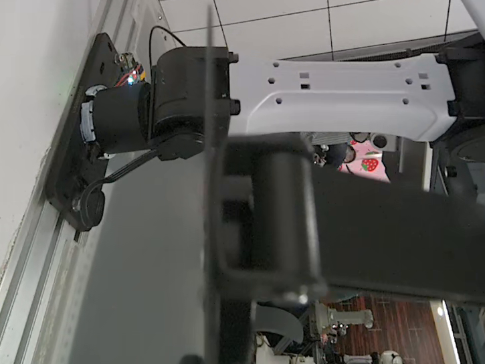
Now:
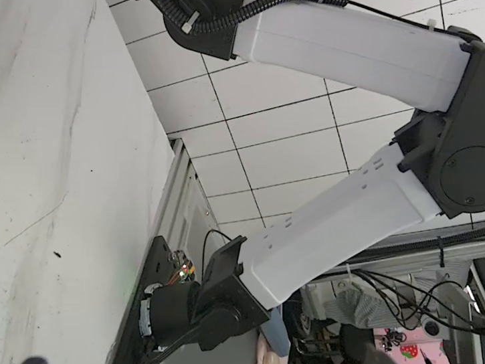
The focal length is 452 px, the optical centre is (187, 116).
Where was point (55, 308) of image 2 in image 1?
out of view
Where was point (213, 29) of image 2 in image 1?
moved
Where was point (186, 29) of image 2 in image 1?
moved
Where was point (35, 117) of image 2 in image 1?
out of view
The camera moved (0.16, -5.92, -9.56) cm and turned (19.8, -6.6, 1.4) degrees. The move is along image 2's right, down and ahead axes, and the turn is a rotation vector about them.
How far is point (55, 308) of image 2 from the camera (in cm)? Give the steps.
Same point in image 1: out of view, so can't triangulate
Depth ≈ 39.7 cm
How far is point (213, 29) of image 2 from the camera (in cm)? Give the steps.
Same point in image 1: it moved, so can't triangulate
Depth ≈ 36.2 cm
